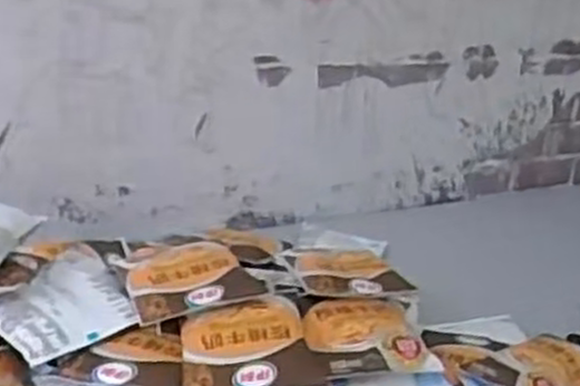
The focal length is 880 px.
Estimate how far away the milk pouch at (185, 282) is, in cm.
70.6
